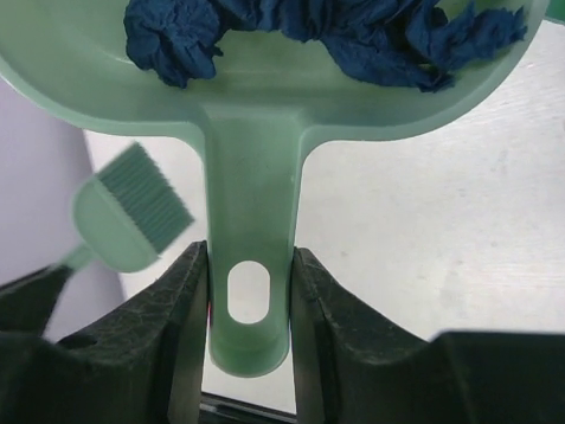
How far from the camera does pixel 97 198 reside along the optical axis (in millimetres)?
478

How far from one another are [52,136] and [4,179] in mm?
126

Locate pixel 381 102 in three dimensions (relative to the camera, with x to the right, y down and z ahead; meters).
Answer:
(0.027, -0.030, 0.129)

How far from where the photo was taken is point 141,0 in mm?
116

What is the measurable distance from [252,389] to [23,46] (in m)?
0.668

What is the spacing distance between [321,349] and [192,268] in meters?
0.051

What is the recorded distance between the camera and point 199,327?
107 millimetres

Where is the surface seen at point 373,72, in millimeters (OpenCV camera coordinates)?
(25, -38, 128)

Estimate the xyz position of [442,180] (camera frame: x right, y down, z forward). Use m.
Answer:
(0.152, -0.030, 0.449)

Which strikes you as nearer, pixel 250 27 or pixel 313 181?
pixel 250 27

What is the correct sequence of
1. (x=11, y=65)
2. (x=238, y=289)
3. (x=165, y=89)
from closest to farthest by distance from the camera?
(x=11, y=65)
(x=165, y=89)
(x=238, y=289)

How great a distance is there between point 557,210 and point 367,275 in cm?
20.2

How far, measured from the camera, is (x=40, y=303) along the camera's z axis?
44.6cm

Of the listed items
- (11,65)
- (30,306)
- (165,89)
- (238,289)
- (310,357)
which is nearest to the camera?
(310,357)

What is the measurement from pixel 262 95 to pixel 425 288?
1.321 ft

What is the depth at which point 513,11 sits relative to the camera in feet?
0.377

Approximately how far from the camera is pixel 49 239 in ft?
2.807

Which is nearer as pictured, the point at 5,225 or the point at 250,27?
the point at 250,27

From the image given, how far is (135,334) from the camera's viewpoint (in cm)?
7.5

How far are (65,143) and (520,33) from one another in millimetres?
930

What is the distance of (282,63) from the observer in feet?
0.445

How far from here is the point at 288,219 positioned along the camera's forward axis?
13.0cm

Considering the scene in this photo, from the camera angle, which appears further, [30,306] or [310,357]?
[30,306]
